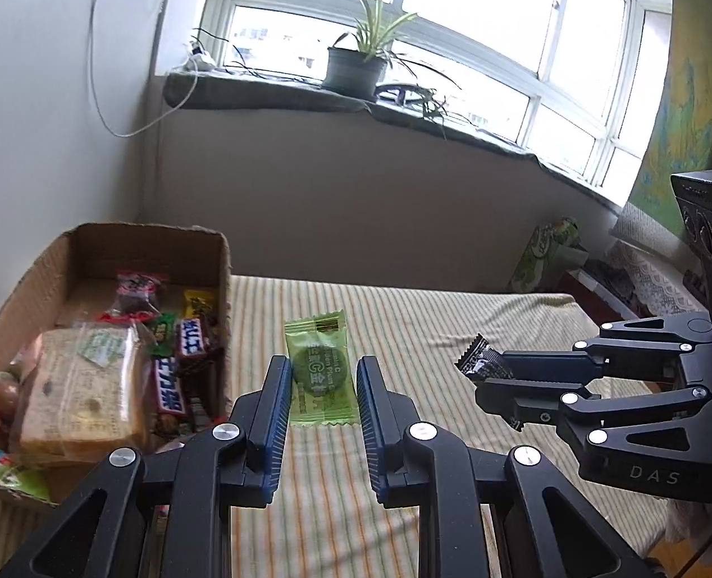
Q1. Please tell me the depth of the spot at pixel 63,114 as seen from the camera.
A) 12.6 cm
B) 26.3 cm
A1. B

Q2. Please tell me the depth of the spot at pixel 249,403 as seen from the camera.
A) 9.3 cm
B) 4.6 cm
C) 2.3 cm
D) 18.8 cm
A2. A

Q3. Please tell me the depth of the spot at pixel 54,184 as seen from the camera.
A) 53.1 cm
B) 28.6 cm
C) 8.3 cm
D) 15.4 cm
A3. B

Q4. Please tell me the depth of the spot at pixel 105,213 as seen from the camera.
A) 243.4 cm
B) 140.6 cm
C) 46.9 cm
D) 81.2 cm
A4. C

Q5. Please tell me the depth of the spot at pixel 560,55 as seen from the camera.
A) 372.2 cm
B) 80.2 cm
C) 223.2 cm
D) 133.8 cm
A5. D

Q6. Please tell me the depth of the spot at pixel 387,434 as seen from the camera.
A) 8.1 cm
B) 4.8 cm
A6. A

